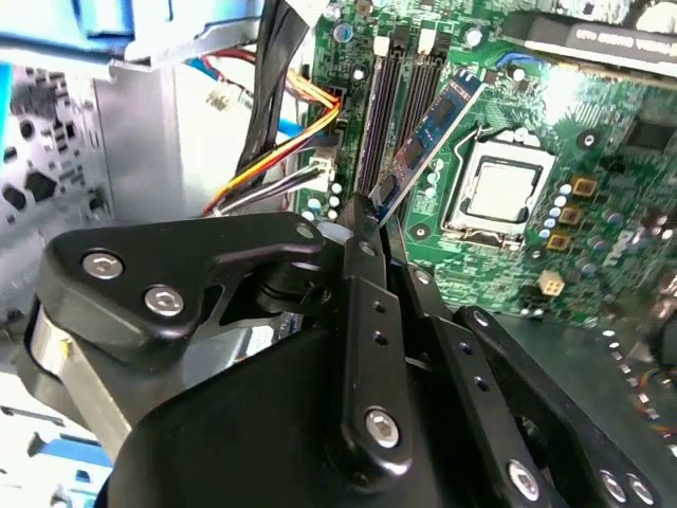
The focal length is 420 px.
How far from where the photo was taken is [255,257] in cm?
9.9

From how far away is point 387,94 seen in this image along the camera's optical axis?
22.2cm

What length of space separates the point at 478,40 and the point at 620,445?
225mm

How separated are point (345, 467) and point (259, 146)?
16.5cm

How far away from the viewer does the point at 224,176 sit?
287 millimetres

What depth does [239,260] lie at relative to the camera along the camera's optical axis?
9.5cm

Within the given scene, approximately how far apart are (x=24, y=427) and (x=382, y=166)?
0.213 m

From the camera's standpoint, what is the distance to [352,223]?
14.2 centimetres

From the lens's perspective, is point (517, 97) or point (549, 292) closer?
point (517, 97)

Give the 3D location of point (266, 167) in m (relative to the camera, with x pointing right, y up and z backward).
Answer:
(-0.035, 0.040, -0.205)

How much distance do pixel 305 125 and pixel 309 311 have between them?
6.58 inches

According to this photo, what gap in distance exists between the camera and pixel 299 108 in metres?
0.248

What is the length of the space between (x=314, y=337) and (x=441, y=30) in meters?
0.185

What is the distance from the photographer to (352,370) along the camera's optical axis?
0.073 meters

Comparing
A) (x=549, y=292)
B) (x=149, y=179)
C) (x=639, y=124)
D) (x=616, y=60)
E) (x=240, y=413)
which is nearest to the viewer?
(x=240, y=413)

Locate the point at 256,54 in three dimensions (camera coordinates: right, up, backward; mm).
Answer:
(-33, 80, -171)

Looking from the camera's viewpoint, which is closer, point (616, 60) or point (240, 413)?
point (240, 413)

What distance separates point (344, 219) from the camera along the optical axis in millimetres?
156

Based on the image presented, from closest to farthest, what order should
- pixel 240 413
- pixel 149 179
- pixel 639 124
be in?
pixel 240 413
pixel 639 124
pixel 149 179

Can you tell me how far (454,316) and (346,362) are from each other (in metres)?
0.056

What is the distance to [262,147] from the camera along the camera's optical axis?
20.3 centimetres

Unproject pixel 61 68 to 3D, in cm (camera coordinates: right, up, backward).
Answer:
(-7.1, 4.7, -10.7)

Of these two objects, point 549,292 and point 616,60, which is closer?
point 616,60
